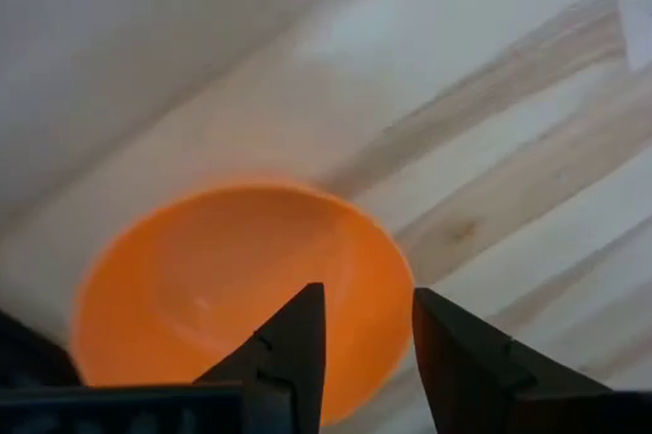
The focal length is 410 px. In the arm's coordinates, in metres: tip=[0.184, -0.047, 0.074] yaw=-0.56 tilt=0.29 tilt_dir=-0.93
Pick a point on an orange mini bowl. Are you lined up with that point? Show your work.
Orange mini bowl: at (194, 278)
Where the gripper would land: (301, 182)
Error right in the picture ~ -0.055 m
Error up in the picture ~ -0.037 m
Picture right, in the arm's axes = (cos(yaw), sin(yaw)) = (cos(-0.56), sin(-0.56)) = (0.847, -0.531)
Picture up, in the arm's axes = (-sin(yaw), cos(yaw)) = (0.531, 0.847)
Move = error right * picture right + error up * picture up = -0.055 * (0.847, -0.531) + (-0.037) * (0.531, 0.847) = (-0.066, -0.002) m
New position = tip + move = (0.184, -0.047) + (-0.066, -0.002) = (0.118, -0.049) m
Distance to move = sqrt((-0.066)**2 + (-0.002)**2) = 0.066 m
Lined up (within 0.02 m)? 0.066 >= 0.02, so no
